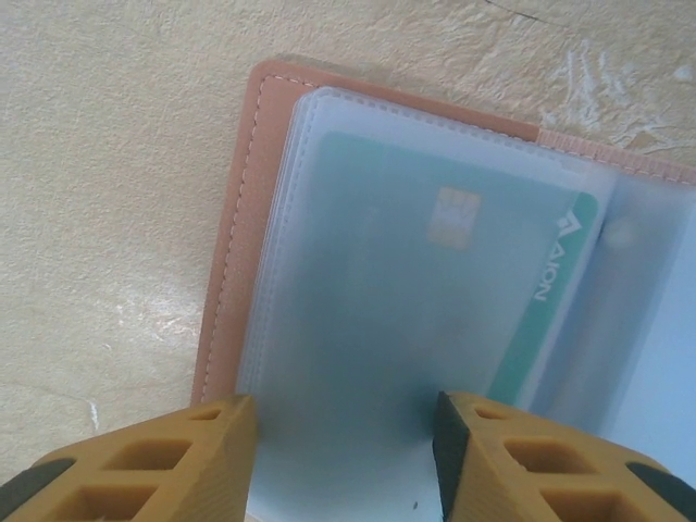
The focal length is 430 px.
> How far is the spot at pixel x=41, y=78 located from the spot at pixel x=672, y=228? (Unit: inches) Number only.
5.2
> Say the depth of the spot at pixel x=41, y=78. (Unit: inches) Number only.
3.6
> So how far is the spot at pixel x=665, y=58 from the spot at pixel x=176, y=63? (Unit: inches) Number only.
3.9
> What's the camera's distance to the spot at pixel x=672, y=228? (Unit: inches) Number only.
3.2
> Estimate how far from the lens the spot at pixel x=665, y=58 is. (Unit: inches) Number only.
3.3
